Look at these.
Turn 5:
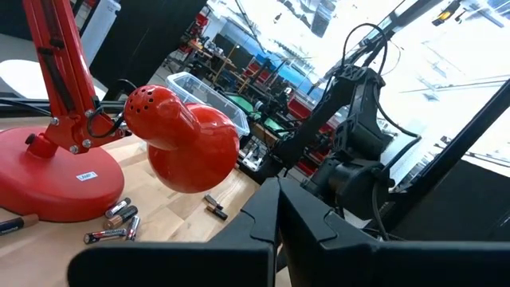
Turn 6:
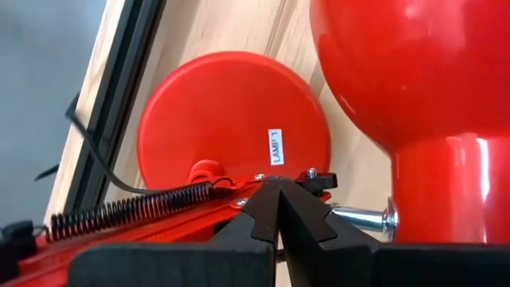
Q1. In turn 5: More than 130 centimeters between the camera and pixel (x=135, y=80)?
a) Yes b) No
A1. a

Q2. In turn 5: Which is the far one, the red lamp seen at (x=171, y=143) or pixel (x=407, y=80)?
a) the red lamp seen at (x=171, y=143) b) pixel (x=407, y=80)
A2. b

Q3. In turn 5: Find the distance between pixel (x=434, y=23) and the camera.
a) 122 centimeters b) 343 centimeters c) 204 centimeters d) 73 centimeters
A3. b

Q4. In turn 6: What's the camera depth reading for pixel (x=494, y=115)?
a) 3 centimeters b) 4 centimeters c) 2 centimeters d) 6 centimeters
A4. d

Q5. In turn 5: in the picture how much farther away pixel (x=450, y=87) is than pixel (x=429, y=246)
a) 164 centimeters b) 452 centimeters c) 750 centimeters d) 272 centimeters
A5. b

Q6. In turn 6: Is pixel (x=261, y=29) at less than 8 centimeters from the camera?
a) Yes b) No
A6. b

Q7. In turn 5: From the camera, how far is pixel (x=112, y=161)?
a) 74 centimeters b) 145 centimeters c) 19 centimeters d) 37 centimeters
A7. d

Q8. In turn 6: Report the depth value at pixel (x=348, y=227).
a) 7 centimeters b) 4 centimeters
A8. a

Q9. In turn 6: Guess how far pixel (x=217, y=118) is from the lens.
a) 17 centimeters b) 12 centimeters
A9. a

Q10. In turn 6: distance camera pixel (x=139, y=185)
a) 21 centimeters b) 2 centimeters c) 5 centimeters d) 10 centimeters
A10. a

